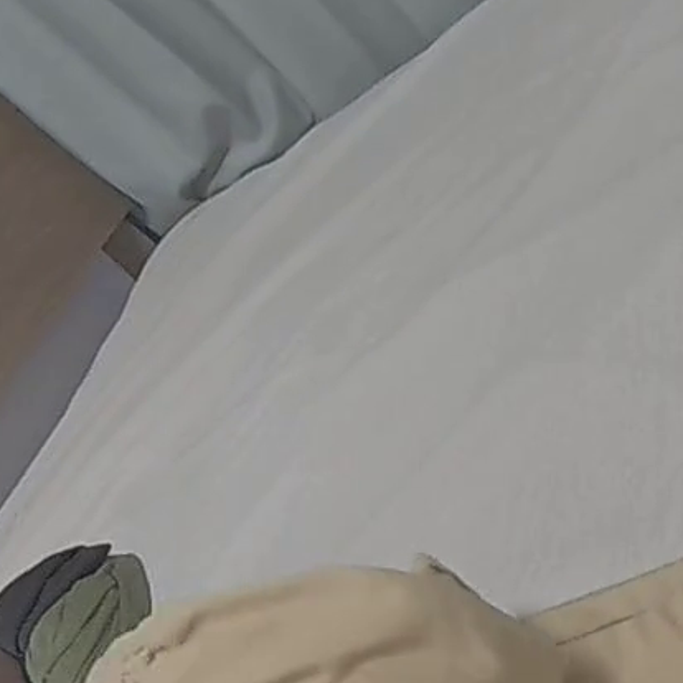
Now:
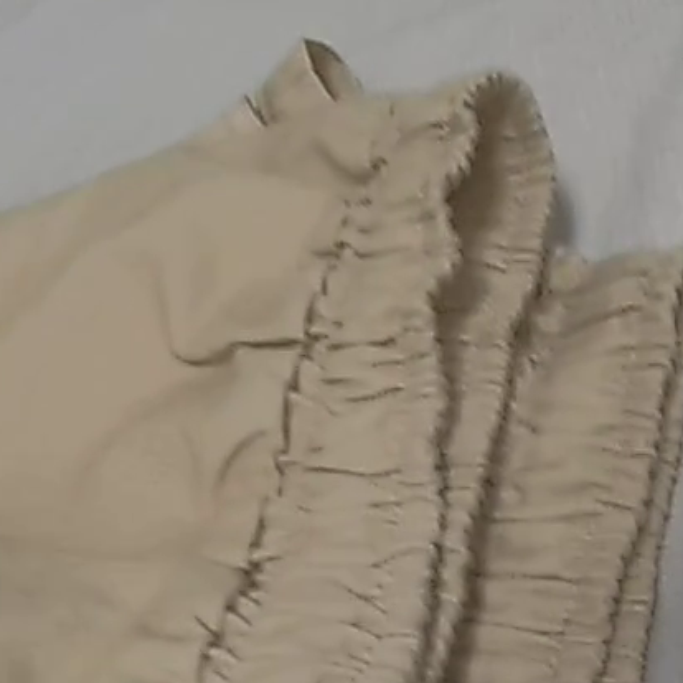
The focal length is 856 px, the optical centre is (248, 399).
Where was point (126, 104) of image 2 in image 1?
[584, 477]
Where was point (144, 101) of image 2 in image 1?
[606, 477]
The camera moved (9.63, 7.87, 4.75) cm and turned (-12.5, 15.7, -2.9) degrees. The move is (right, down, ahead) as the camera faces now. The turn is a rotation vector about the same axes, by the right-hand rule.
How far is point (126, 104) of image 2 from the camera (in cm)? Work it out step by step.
Match in image 1: (584, 477)
Lens distortion: too large to triangulate
Estimated depth ≈ 34.5 cm
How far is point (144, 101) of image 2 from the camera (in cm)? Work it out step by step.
Match in image 1: (606, 477)
Lens distortion: too large to triangulate
Estimated depth ≈ 33.6 cm
